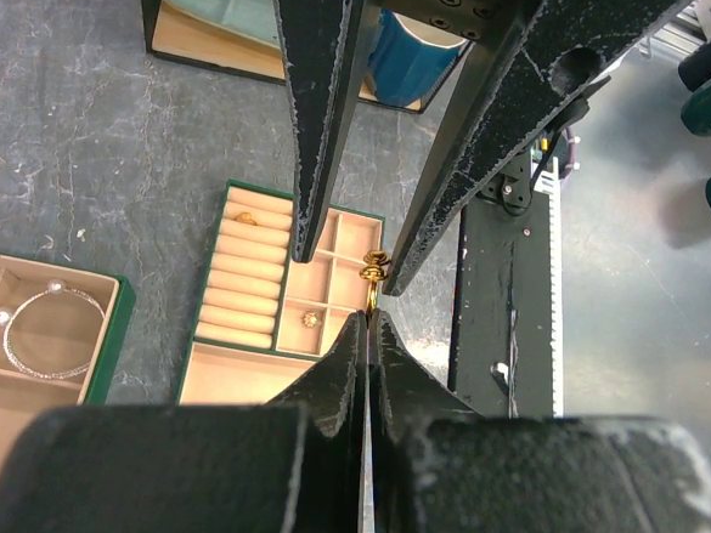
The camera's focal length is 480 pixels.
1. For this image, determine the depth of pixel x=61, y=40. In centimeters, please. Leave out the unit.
45.4
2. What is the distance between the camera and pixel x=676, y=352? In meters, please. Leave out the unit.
0.563
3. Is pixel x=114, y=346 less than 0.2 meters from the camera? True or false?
false
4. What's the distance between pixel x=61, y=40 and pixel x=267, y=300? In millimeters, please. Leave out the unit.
318
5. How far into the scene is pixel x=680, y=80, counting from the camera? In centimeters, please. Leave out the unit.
73.8
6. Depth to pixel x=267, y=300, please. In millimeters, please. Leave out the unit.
417
